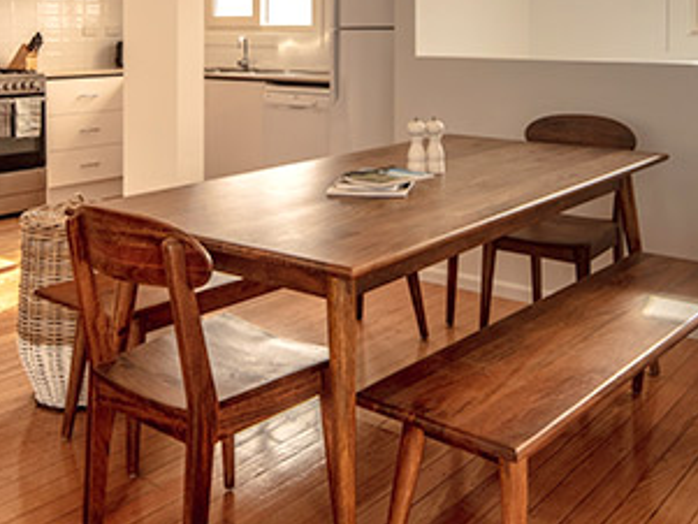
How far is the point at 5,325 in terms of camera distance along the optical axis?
4.14 m

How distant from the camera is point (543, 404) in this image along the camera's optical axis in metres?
2.02

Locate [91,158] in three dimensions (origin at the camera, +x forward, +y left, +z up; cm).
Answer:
(689, 181, 74)

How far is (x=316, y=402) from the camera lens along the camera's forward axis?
321 cm

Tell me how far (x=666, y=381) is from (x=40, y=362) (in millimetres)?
2110

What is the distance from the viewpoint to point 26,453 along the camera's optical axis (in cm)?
287

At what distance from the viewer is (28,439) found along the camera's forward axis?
117 inches

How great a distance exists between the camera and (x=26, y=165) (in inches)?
259

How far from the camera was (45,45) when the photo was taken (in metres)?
7.24

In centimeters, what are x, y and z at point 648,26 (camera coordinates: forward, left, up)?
(510, -160, 126)

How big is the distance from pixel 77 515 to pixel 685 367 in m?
2.20

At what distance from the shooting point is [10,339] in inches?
155

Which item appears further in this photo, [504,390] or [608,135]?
[608,135]

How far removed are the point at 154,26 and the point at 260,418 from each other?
208cm

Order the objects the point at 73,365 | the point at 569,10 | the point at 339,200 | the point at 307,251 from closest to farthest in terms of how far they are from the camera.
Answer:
the point at 307,251
the point at 339,200
the point at 73,365
the point at 569,10

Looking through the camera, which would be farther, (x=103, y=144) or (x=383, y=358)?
(x=103, y=144)

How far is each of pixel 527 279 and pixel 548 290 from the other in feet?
0.44

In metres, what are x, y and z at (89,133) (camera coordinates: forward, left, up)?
(6.83, 1.82, 0.91)

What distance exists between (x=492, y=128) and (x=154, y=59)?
1.56 metres

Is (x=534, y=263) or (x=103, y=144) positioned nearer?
(x=534, y=263)

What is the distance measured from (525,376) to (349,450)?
0.48 metres

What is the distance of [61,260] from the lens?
3.16 metres

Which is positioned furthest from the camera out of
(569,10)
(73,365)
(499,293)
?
(569,10)
